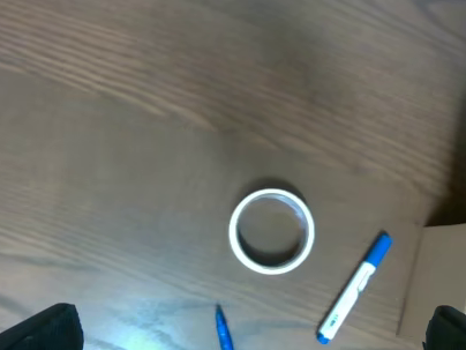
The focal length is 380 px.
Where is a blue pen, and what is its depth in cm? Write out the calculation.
Pixel: (338, 312)
Opposite edges: (320, 342), (388, 235)
Apparent size = √((388 − 320)² + (342 − 235)²) = 127 px
Physical size ≈ 14.2 cm
Depth = focal length × physical size ÷ apparent size = 380 × 14.2 ÷ 127 = 42.5 cm
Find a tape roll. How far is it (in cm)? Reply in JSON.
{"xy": [279, 195], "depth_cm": 41.8}
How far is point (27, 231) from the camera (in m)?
0.390
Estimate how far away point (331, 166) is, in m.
0.443
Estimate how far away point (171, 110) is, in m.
0.427
